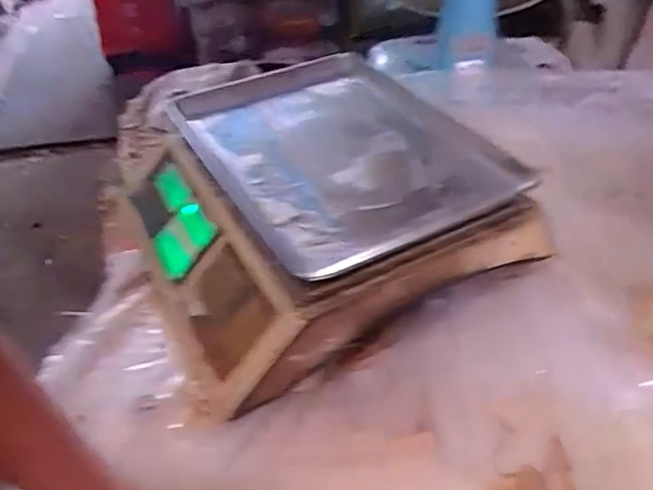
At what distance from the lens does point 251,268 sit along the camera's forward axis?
0.52m

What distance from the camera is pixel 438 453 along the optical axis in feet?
1.50

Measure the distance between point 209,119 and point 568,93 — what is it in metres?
0.43

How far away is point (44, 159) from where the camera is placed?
62.64 inches

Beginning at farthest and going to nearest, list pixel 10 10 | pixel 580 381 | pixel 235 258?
pixel 10 10 → pixel 235 258 → pixel 580 381

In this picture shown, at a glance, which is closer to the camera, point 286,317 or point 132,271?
point 286,317

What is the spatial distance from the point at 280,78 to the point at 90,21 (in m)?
1.84

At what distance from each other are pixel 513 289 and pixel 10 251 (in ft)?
3.91

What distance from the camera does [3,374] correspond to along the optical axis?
1.334 ft

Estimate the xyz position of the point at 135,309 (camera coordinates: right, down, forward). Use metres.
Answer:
(-0.177, 0.059, 0.588)

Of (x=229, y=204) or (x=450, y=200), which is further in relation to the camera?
(x=229, y=204)

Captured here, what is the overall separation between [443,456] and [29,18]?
237.4cm

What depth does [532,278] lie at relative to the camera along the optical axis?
0.54 meters

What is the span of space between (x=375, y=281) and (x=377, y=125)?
216 millimetres

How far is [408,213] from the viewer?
51.2 centimetres

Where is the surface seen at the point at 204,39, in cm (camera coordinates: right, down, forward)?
(-33.1, -55.9, 169.0)

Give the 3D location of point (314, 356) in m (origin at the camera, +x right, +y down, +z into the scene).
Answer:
(-0.009, 0.085, 0.479)

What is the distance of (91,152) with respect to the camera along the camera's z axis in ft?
5.18

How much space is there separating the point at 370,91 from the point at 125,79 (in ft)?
5.33

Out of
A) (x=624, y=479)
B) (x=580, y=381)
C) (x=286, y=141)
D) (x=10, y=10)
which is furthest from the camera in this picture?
(x=10, y=10)

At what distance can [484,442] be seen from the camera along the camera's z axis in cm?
45.9

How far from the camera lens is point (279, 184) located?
1.843 feet

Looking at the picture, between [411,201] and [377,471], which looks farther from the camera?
[411,201]
